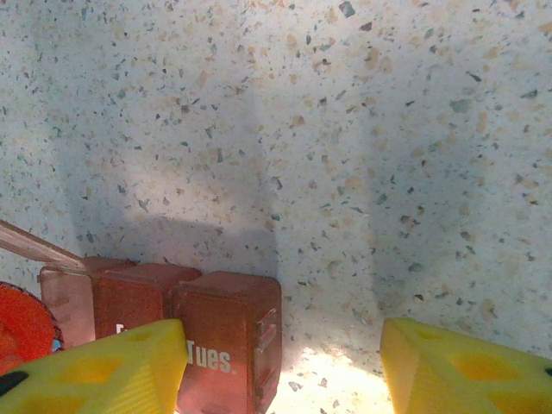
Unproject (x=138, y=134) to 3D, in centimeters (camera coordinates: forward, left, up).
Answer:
(12.2, 5.1, 2.7)

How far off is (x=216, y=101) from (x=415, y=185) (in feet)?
0.217

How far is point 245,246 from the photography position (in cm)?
11.0

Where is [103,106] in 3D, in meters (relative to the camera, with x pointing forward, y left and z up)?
(0.128, 0.066, 0.040)

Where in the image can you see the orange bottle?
[21,328]

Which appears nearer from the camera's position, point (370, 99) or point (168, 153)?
point (370, 99)

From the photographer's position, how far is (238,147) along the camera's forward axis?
0.108 metres

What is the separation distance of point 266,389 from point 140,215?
0.075m

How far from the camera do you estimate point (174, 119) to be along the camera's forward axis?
11.6 cm

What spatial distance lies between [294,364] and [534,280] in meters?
0.070

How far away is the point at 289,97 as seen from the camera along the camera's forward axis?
0.328ft

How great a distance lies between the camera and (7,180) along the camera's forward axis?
15.3 cm

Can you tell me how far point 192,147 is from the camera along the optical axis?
114 millimetres

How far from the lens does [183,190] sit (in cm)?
11.7

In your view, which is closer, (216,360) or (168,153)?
(216,360)

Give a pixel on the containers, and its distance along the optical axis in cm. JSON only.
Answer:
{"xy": [225, 336], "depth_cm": 9.1}

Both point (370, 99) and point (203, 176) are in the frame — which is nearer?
point (370, 99)

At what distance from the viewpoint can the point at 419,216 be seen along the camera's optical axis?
0.294ft

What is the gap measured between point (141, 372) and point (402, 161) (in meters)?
0.079
